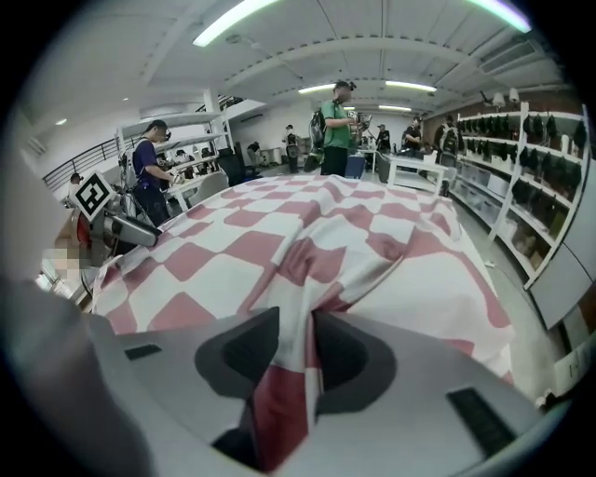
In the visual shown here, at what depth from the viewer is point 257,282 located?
13.1cm

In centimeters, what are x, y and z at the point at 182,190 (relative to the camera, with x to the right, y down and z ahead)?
(-130.5, -55.1, 123.3)

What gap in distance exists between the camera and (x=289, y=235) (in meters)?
0.170

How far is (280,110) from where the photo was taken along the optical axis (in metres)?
4.356

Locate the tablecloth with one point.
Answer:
(307,224)

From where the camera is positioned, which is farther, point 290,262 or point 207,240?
point 207,240

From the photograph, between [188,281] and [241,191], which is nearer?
[188,281]

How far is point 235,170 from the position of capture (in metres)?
2.364

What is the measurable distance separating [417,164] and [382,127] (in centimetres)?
439.8

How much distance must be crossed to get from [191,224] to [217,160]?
2696 millimetres

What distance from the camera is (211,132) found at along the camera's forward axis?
241.3 cm

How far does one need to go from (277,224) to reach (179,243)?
0.540 feet

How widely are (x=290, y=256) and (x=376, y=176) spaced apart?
4774 millimetres

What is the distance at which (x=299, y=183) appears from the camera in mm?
413

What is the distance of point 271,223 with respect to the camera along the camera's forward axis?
0.202 metres

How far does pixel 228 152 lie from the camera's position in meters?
2.227

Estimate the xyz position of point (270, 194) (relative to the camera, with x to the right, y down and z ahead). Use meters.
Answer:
(-0.075, -0.113, 0.332)

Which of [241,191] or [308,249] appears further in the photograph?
[241,191]
